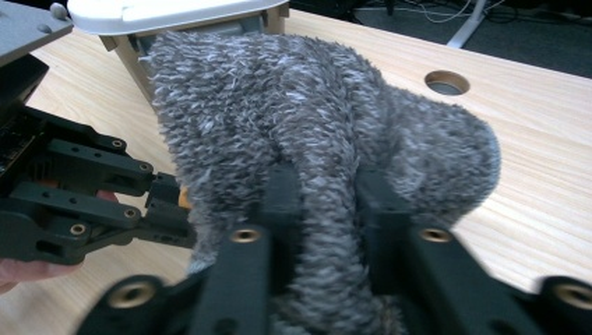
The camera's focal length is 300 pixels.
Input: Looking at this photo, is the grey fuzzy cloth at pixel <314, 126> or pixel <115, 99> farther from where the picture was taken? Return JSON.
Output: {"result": "pixel <115, 99>"}
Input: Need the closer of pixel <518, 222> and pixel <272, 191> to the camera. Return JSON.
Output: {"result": "pixel <272, 191>"}
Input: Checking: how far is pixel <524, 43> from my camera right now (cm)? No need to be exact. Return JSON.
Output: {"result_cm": 155}
